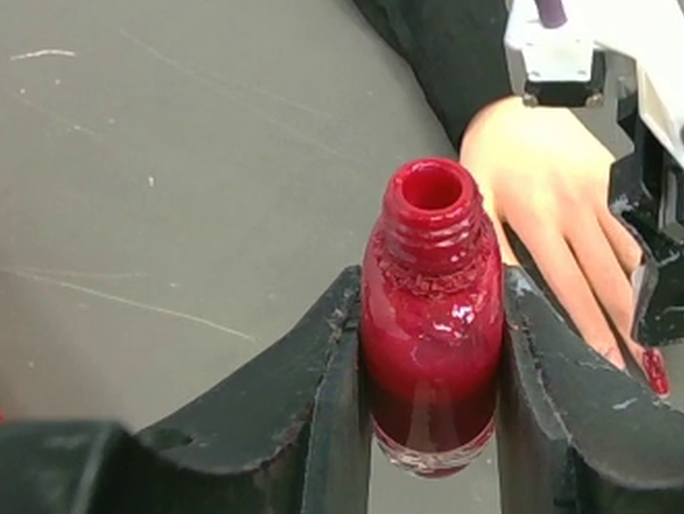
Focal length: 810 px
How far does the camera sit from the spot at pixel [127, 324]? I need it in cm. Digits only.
43.4
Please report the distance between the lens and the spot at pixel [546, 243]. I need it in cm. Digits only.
40.1
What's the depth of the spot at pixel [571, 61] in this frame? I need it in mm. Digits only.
232
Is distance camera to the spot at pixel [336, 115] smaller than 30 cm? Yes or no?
no
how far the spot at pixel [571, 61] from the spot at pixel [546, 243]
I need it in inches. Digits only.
7.1
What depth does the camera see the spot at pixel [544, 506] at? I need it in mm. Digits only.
74
